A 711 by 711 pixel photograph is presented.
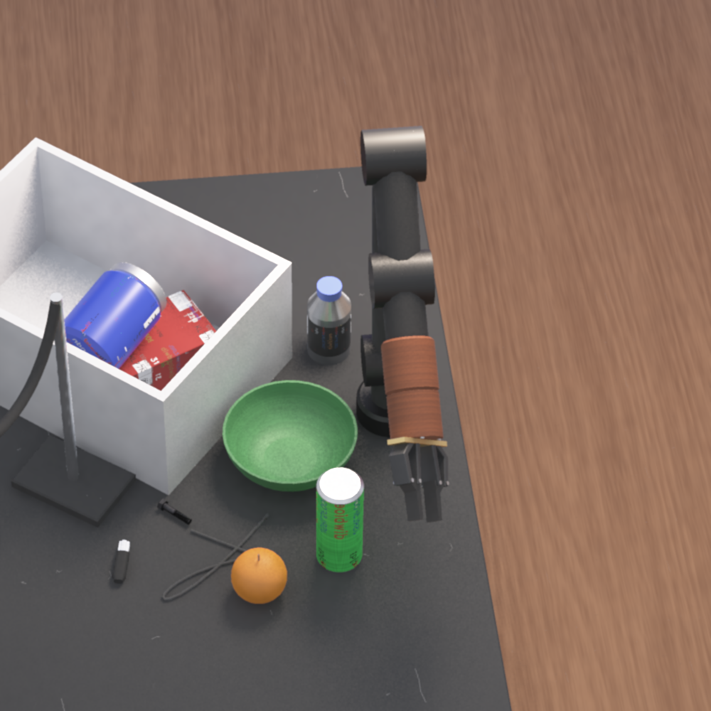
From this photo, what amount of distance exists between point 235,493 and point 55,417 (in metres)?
0.23

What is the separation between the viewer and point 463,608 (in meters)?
3.28

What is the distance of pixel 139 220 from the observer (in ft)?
11.50

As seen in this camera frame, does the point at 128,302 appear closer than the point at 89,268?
Yes

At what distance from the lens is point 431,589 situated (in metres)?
3.30

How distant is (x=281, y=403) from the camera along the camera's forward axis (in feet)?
11.30

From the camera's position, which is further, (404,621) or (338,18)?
(338,18)

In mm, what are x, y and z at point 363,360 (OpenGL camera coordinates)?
(10, -6, -3390)

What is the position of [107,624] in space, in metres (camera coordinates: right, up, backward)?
(-0.281, -0.305, -3.258)

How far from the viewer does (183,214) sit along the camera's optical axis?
345.3 cm

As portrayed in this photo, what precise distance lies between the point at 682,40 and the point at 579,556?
1.14 metres

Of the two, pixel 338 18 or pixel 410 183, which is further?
pixel 338 18

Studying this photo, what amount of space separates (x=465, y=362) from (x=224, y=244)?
1065 mm

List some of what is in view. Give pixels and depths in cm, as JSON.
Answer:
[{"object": "can", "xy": [339, 520], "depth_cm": 323.3}, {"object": "jar", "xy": [116, 313], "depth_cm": 337.0}]

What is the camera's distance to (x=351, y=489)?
10.568 feet

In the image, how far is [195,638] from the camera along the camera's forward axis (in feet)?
10.65

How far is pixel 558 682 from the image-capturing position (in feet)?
13.28

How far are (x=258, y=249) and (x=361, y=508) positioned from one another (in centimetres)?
36.5
